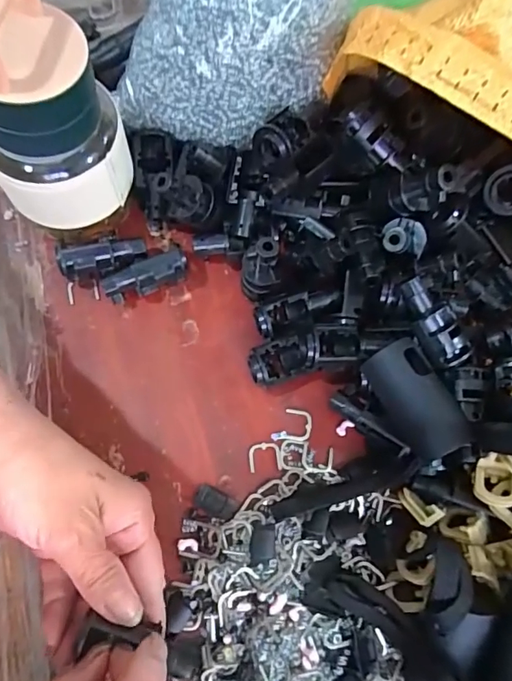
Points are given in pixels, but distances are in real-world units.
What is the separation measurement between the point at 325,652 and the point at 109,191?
0.28 metres

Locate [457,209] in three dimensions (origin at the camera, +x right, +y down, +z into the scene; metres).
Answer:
(0.109, -0.070, 0.270)

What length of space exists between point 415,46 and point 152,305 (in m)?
0.20

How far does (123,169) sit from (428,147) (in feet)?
0.59

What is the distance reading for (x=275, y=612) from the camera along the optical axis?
244 mm

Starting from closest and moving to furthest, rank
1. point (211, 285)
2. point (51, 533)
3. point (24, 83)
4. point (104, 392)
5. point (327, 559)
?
1. point (51, 533)
2. point (24, 83)
3. point (327, 559)
4. point (104, 392)
5. point (211, 285)

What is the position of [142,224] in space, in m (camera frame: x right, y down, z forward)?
(-0.076, -0.076, 0.325)

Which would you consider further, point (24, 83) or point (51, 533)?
point (24, 83)

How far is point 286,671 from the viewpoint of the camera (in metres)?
0.24

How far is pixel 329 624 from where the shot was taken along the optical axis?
0.804 ft

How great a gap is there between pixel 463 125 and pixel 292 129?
9.5 cm

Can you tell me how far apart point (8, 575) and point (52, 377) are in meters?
0.11

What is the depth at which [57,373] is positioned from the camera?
0.957 feet

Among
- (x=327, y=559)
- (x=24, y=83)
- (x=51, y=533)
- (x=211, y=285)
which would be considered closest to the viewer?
(x=51, y=533)

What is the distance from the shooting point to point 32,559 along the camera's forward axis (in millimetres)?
248

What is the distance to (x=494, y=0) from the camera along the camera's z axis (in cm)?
22.8

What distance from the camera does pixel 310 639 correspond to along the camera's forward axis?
242 millimetres

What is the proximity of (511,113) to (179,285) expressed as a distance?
0.647ft

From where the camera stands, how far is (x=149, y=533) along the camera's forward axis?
8.70 inches

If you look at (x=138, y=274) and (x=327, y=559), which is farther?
(x=138, y=274)

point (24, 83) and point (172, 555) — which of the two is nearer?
point (24, 83)

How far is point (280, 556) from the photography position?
26.0cm

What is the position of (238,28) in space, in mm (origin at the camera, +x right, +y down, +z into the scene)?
(-10, -162, 264)
